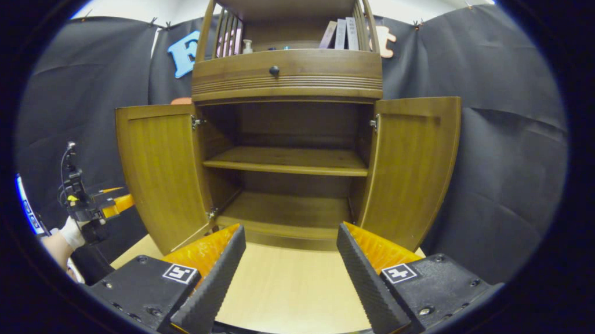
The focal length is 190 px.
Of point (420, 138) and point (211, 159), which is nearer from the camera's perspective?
point (420, 138)

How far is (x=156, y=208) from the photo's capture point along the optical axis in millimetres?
405

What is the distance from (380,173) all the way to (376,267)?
40.1 centimetres

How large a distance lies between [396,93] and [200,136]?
1.086 meters

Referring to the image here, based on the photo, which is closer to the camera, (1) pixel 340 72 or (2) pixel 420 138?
(2) pixel 420 138

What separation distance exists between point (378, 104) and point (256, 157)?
18.45 inches

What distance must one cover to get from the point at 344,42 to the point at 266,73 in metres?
0.433

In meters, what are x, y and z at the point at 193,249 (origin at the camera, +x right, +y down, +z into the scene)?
(-0.068, 0.064, 0.099)

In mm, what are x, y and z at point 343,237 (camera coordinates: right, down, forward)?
(37, 65, 137)

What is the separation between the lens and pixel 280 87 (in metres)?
0.442

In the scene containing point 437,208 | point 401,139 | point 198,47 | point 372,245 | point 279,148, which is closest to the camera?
point 372,245

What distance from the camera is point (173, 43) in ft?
2.416

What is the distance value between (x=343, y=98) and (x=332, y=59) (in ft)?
0.409

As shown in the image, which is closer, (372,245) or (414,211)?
(372,245)

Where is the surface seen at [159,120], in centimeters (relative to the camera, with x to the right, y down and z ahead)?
(-37.3, -13.6, 38.5)

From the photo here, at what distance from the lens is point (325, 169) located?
1.771ft

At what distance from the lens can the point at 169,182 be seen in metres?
0.453

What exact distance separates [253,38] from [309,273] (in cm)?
121.9

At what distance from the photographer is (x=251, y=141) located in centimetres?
90.7

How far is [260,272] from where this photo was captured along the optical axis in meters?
0.525

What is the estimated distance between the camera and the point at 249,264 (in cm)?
56.2

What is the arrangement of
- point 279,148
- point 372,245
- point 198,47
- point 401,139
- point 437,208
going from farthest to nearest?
point 279,148
point 198,47
point 401,139
point 437,208
point 372,245

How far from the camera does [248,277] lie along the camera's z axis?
19.51 inches
